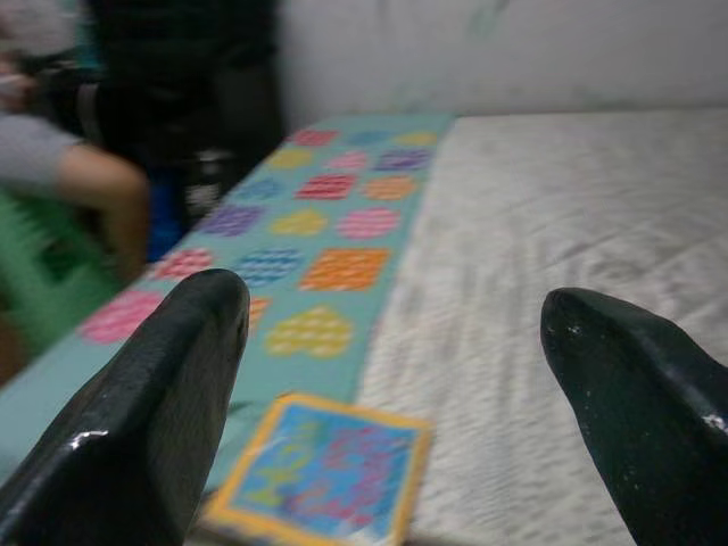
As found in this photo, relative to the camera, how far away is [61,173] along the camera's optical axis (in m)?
1.033

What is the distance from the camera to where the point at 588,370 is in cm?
8.5

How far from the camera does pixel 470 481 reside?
450mm

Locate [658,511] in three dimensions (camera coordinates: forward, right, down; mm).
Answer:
(68, 43, 35)

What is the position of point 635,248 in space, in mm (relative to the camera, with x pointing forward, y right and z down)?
(749, 439, -39)

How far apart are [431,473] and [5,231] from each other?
106.1 centimetres

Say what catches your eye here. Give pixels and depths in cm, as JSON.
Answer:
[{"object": "book", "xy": [331, 486], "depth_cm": 45.3}]

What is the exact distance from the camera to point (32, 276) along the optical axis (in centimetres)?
105.2

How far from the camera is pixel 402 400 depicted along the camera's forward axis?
1.792ft

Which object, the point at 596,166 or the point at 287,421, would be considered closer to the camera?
the point at 287,421

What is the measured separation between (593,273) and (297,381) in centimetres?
47.2

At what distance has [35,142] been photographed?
1.018 m

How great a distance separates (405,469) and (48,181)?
1028 millimetres

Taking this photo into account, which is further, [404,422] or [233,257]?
[233,257]

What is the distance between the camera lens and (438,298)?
0.700 meters

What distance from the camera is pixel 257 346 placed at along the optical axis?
2.148 ft

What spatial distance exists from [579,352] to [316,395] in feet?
1.660
